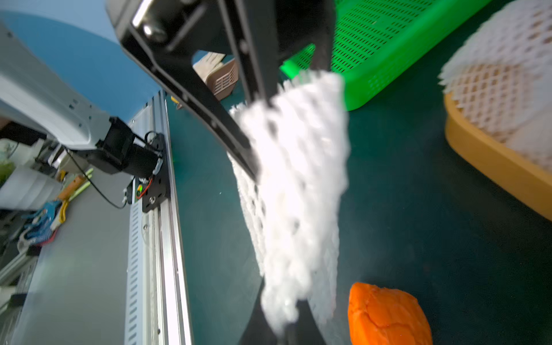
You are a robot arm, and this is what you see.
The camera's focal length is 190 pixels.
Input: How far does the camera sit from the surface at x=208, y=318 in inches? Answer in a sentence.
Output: The depth is 10.4 in.
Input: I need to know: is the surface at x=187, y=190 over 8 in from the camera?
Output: Yes.
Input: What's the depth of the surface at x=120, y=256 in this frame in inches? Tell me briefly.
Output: Close to 16.0 in.
